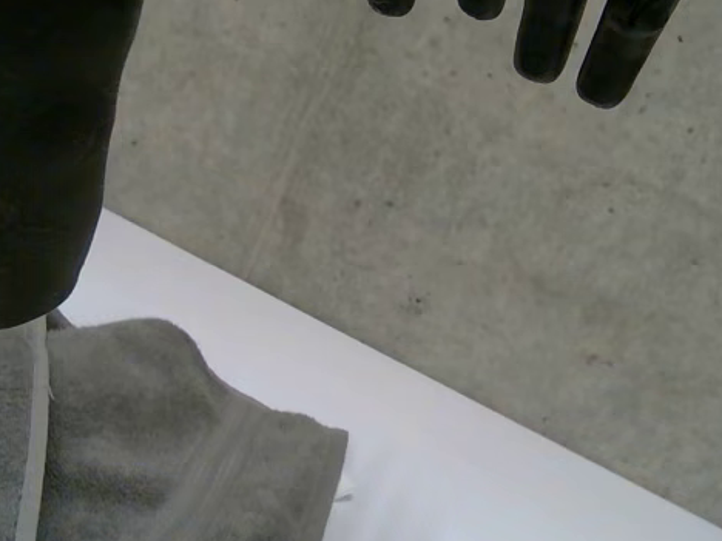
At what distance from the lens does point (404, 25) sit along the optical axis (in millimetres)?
664

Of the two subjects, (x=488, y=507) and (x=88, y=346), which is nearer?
(x=88, y=346)

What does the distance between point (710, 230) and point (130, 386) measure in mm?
565

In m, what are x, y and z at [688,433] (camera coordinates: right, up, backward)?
(0.353, -0.176, -0.660)

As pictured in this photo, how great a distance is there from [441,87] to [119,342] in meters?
0.434

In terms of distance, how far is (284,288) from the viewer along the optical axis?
0.762 metres

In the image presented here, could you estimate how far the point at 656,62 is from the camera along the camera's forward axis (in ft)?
1.974

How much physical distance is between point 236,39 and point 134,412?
19.39 inches

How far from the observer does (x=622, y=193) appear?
0.634m

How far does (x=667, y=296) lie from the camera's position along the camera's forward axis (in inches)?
25.22

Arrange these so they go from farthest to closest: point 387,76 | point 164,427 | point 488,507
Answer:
point 387,76 → point 488,507 → point 164,427

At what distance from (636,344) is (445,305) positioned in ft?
0.689

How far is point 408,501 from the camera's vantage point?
19.33 inches

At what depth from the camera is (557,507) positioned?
57.2 centimetres

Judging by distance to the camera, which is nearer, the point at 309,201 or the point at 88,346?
the point at 88,346

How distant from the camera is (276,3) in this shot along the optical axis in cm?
70.1

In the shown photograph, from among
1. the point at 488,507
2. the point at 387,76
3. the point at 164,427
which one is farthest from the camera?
the point at 387,76

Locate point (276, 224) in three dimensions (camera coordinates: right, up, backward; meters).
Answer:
(-0.104, 0.058, -0.750)

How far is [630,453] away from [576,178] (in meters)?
0.312

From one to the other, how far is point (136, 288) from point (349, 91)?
0.322 metres

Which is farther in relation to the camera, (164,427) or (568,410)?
(568,410)

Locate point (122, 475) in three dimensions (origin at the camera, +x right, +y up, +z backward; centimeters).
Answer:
(-14.1, -12.1, -36.6)

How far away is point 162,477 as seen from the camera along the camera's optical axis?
380 mm
